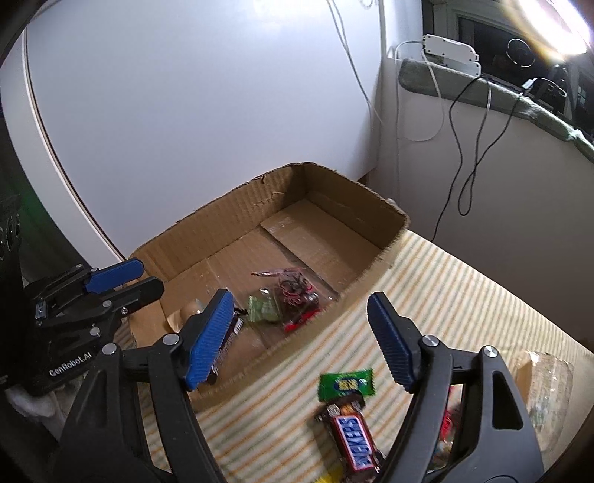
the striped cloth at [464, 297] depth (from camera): 192 mm.
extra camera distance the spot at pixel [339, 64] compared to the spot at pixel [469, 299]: 142 mm.
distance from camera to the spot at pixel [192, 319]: 84 mm.
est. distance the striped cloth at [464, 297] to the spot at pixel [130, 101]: 411 mm.
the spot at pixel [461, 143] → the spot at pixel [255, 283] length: 499 mm.
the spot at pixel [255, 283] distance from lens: 234 mm.
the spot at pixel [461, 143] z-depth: 381 mm.
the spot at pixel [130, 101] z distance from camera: 160 mm.
